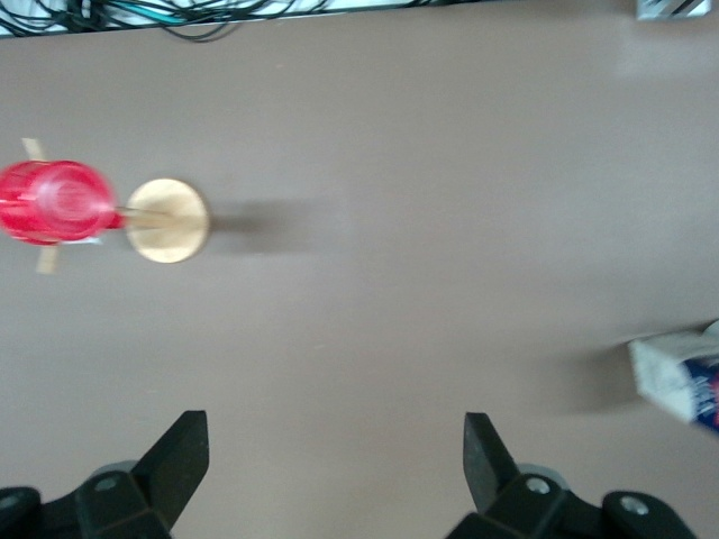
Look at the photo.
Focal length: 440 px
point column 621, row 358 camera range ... 23 inches
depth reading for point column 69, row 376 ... 27 inches
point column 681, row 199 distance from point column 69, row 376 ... 36 inches
